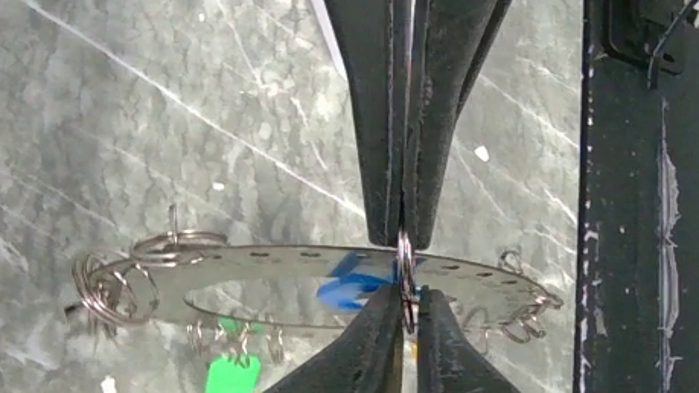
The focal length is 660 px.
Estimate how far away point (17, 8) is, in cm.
33.0
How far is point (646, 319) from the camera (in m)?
0.431
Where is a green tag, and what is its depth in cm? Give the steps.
Pixel: (233, 377)
Endpoints: (207, 380), (256, 380)
Size in pixels = 256 − 207 = 49 px
Real size ≈ 2.3 cm
Depth = focal length × real size / size in pixels = 660 × 2.3 / 49 = 31.0 cm
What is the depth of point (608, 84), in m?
0.469
